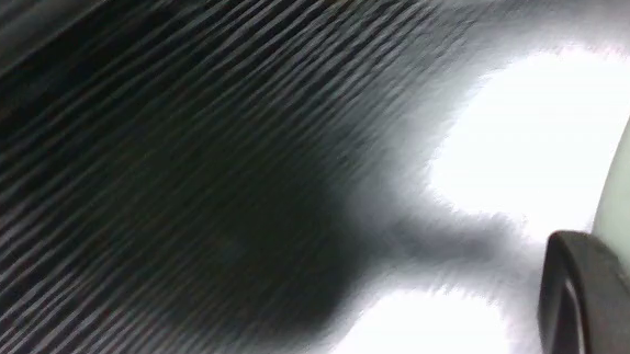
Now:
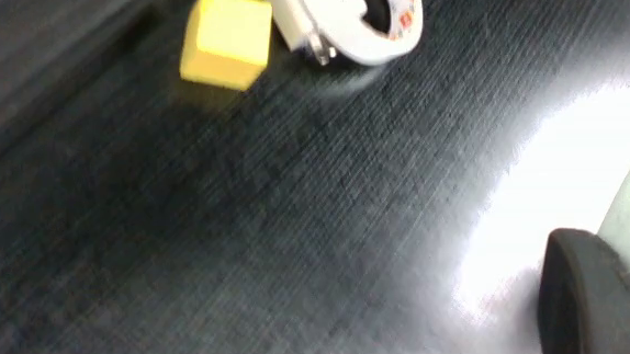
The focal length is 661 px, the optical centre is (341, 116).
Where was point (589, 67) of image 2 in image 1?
out of view
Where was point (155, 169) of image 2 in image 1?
[289, 56]
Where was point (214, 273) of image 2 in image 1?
[343, 195]
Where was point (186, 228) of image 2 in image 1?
[318, 136]
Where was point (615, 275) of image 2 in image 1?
on the gripper
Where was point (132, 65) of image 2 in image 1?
out of view
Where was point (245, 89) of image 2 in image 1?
out of view
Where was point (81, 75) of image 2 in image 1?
out of view
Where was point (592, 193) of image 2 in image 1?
out of view
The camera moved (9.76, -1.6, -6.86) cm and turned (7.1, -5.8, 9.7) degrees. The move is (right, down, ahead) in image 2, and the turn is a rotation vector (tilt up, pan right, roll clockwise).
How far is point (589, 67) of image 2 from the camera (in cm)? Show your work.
In image 1: out of view, so can't triangulate
Estimated depth ≈ 49.5 cm
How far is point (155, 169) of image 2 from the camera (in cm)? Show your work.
In image 1: (289, 56)
Lens distortion: small
Corrected for the turn = (289, 56) rotated by (-7.1, 5.8, -9.7) degrees = (353, 142)
Parallax in x = 353 − 155 = 198 px
Pixels from centre = 353 − 341 = 12 px
Depth = (focal length × move right − pixels from centre × move ahead) / parallax = (661 × 9.76 − 12 × (-6.86)) / 198 = (6451.36 − (-82.32)) / 198 = 6533.68 / 198 = 33.0 cm
